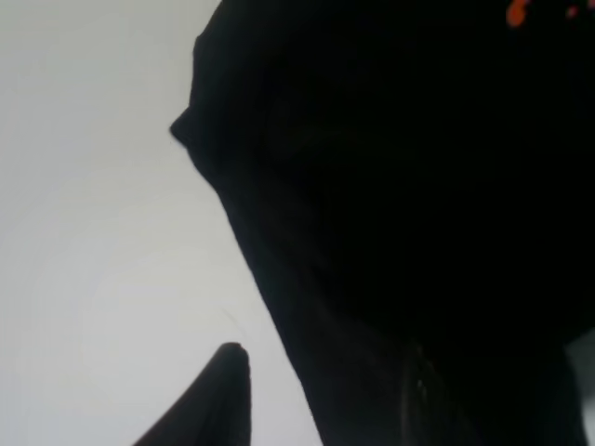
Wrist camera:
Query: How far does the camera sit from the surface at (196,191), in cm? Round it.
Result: 22 cm
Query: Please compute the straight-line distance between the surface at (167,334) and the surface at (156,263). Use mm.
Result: 32 mm
